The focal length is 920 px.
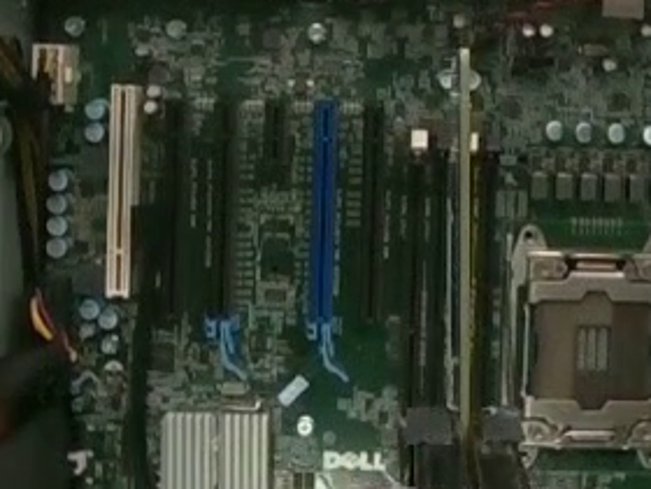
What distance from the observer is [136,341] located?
39.2cm

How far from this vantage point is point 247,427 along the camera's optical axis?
0.39m

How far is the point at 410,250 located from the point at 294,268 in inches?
1.95

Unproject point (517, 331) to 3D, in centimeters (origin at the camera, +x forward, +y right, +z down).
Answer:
(38.7, 8.2, 3.7)

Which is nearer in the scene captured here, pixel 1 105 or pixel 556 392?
pixel 1 105

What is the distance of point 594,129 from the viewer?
0.38 m

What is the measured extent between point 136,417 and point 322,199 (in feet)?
0.39

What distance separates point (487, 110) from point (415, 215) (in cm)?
5.4

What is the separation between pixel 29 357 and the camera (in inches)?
13.26

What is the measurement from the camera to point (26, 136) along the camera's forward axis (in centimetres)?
36.9

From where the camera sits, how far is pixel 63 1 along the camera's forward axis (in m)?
0.39

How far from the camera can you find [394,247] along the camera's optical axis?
38.8 cm

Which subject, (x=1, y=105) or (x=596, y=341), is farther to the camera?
(x=596, y=341)

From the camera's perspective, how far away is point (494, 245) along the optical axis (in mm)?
385

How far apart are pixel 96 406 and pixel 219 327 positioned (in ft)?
0.21

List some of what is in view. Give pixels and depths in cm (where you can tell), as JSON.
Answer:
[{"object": "motherboard", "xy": [263, 285], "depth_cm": 39.3}, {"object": "ram", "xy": [463, 264]}, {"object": "processor socket", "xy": [596, 343], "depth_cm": 38.5}]

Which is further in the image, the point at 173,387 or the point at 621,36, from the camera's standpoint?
the point at 173,387

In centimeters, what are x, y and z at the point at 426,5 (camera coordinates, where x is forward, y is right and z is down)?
(37.7, 4.3, -10.0)
